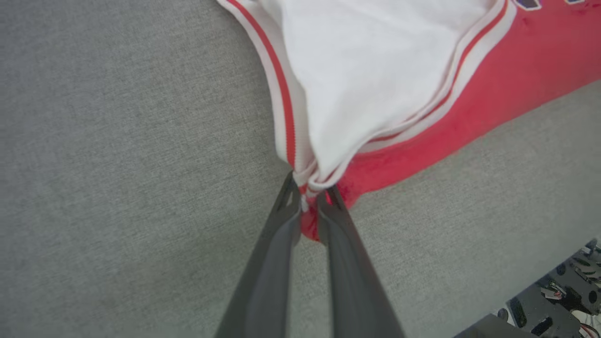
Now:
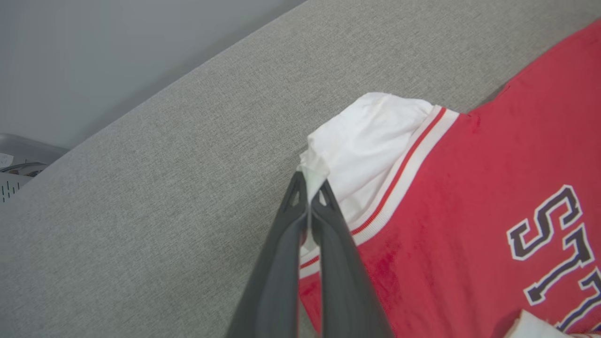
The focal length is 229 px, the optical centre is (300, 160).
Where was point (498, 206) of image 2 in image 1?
out of view
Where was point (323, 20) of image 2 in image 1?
out of view
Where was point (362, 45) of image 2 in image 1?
out of view
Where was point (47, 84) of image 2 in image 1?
out of view
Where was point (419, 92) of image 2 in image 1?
out of view
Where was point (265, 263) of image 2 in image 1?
on the gripper
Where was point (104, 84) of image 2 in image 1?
out of view
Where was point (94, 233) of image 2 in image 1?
out of view
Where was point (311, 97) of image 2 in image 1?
out of view
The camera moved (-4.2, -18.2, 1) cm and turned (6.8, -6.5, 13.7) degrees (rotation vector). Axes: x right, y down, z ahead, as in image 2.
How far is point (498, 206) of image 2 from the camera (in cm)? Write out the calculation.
In image 1: out of view, so can't triangulate
Estimated depth ≈ 16.5 cm
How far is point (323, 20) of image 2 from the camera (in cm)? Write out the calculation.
In image 1: out of view, so can't triangulate
Estimated depth ≈ 22.4 cm
